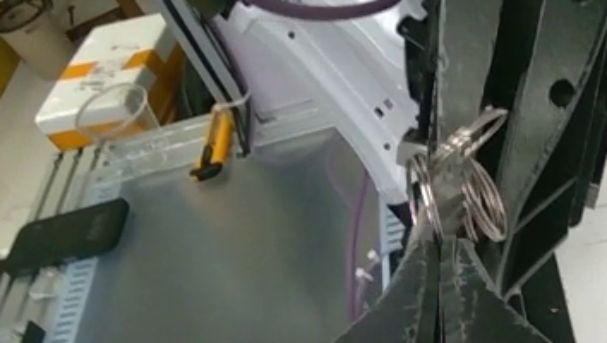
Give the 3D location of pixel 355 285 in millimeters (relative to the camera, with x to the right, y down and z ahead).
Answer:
(53, 110, 720)

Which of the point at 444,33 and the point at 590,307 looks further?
the point at 590,307

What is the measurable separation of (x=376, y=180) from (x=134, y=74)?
0.911 meters

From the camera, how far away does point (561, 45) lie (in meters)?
0.222

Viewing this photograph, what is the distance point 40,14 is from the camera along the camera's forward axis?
9.375ft

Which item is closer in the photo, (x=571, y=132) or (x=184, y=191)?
(x=571, y=132)

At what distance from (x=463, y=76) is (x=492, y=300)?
140mm

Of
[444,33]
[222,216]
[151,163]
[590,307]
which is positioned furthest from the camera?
[151,163]

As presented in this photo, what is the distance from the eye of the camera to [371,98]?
1.764ft

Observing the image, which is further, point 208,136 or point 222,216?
point 208,136

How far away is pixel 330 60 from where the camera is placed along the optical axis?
0.531 m

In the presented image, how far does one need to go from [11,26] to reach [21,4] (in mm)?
156

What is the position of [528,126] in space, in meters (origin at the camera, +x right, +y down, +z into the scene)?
(0.071, -0.014, 0.225)

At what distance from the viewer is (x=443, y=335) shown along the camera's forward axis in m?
0.095

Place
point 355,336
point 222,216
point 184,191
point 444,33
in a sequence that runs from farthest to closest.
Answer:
point 184,191 > point 222,216 > point 444,33 > point 355,336

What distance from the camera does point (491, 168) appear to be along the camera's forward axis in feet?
0.758

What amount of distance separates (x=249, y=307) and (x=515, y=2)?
1.866ft

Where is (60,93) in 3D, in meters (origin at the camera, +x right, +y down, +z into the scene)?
(-0.436, -0.145, 1.472)

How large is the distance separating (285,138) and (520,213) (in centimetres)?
68.8

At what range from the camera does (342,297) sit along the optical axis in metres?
0.717

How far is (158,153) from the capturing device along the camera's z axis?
0.986m

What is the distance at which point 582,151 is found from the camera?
9.75 inches

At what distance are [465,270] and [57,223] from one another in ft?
2.917
